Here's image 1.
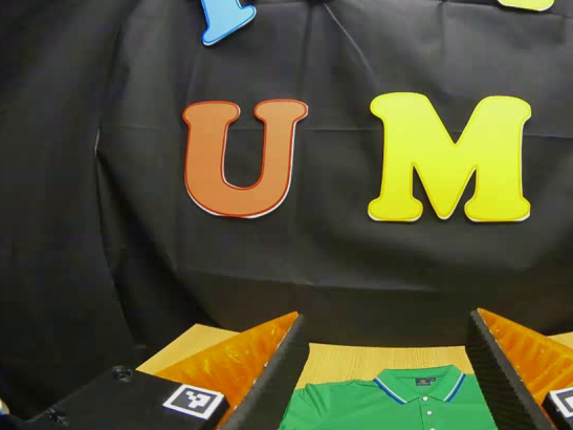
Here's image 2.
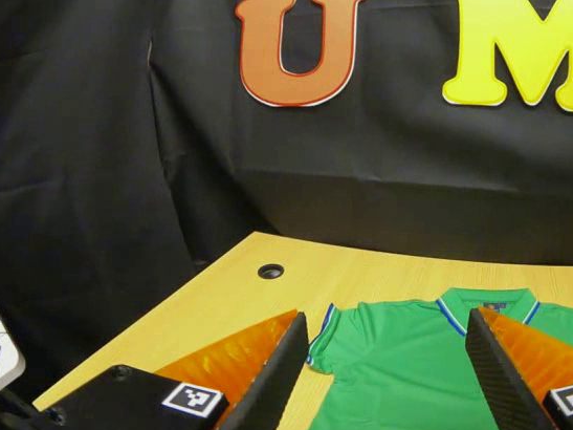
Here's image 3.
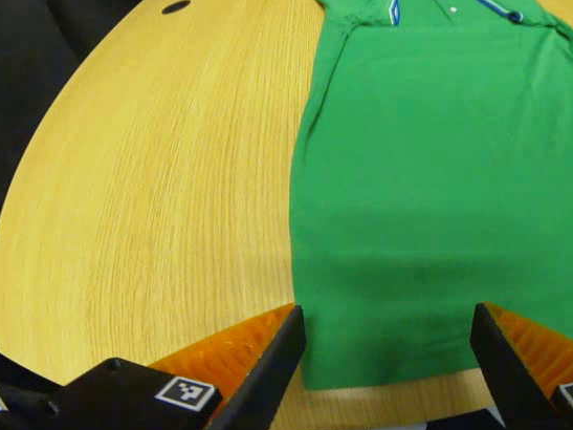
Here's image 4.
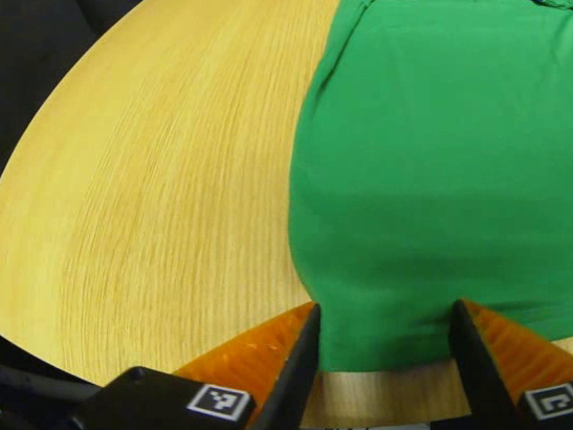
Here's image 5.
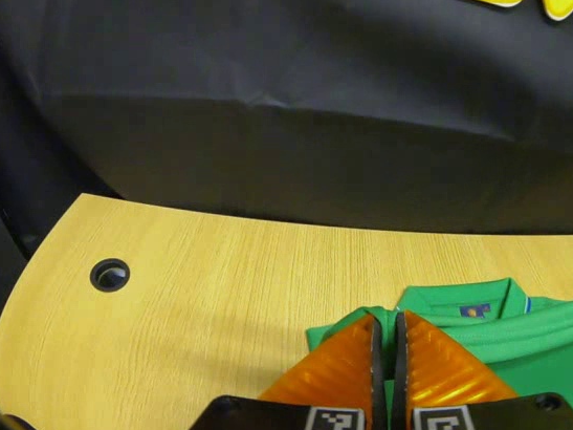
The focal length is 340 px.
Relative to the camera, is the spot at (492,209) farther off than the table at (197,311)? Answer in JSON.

{"answer": true}

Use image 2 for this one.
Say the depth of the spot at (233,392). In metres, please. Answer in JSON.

{"answer_m": 0.092}

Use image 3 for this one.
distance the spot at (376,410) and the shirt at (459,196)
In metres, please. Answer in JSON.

{"answer_m": 0.152}

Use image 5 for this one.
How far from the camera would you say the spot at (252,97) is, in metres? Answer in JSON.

{"answer_m": 0.329}

